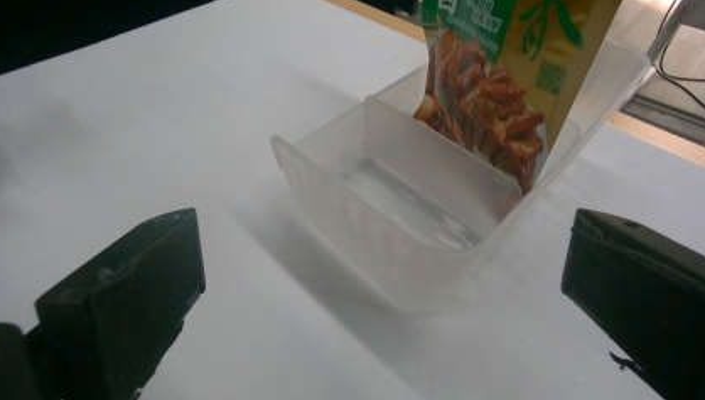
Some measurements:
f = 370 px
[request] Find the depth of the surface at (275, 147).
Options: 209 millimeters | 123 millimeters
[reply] 209 millimeters
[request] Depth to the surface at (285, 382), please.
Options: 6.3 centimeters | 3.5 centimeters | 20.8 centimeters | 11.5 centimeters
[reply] 20.8 centimeters
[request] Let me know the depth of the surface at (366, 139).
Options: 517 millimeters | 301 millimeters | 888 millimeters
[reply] 301 millimeters
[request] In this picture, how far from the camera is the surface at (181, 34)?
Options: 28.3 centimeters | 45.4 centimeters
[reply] 45.4 centimeters
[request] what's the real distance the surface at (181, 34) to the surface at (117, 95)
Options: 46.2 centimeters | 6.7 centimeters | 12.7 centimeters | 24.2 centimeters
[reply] 12.7 centimeters
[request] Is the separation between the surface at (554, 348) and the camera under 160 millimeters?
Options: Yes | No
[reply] No
